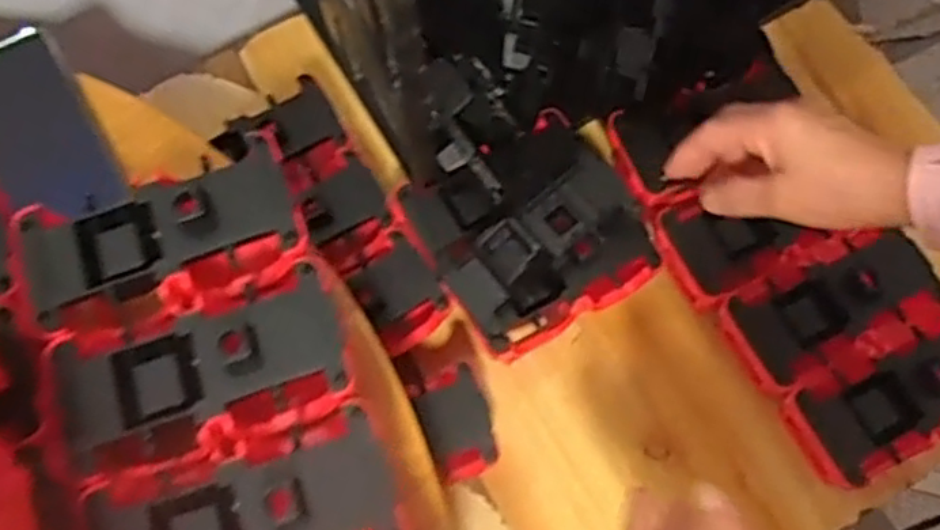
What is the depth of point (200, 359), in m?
0.432
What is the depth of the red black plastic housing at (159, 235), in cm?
47.9
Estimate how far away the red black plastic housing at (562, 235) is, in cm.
64.6
